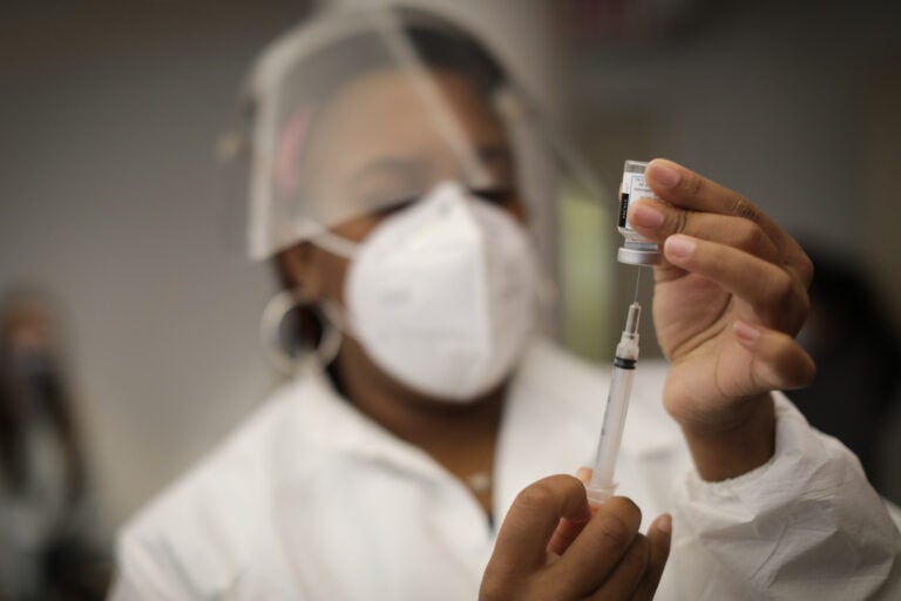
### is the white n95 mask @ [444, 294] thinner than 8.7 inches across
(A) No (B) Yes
(B)

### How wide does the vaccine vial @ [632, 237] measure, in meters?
0.019 meters.

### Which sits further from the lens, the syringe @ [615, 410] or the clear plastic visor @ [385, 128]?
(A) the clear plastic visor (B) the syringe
(A)

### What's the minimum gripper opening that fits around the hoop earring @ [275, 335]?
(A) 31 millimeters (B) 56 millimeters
(B)

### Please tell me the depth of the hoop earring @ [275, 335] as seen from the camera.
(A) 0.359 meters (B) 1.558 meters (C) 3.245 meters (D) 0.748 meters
(D)

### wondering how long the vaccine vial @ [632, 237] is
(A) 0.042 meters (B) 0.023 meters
(A)

